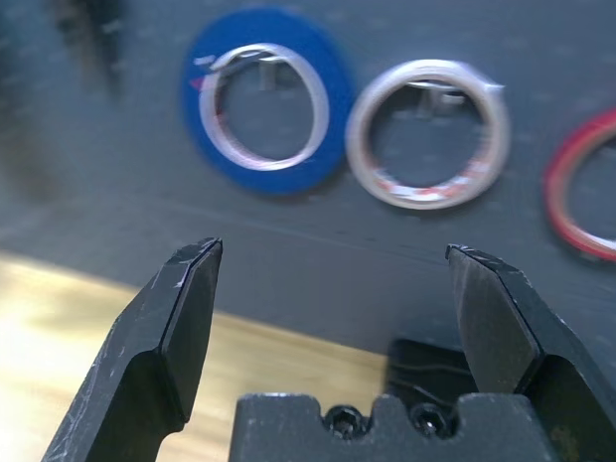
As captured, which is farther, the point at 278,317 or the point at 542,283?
the point at 278,317

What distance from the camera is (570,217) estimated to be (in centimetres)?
26.0

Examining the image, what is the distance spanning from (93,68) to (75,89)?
28 millimetres

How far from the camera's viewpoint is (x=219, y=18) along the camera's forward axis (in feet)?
0.79

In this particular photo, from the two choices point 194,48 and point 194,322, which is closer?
point 194,322

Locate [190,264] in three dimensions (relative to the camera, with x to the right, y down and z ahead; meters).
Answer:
(-0.030, 0.009, 0.099)

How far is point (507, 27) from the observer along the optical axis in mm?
210

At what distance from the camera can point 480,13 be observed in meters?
0.21

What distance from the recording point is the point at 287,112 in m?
0.26

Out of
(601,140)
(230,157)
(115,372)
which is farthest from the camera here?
(230,157)

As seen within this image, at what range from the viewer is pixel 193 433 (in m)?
0.31

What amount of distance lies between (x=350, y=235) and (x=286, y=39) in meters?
0.15

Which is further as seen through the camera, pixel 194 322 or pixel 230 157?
pixel 230 157

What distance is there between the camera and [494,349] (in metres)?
0.10

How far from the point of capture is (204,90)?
10.28 inches

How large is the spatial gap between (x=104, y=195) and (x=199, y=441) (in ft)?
0.74

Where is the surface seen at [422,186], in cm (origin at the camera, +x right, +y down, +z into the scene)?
(7.9, -3.1, 27.2)

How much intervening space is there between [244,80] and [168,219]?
15.1 centimetres

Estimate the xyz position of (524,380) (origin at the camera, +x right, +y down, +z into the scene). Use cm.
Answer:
(4.6, 3.2, 8.4)

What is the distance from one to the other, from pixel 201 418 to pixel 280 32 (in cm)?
29.5

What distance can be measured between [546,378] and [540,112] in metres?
0.20

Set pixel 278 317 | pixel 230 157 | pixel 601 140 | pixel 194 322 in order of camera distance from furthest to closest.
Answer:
pixel 278 317 > pixel 230 157 > pixel 601 140 > pixel 194 322

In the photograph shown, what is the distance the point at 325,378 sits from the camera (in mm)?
359
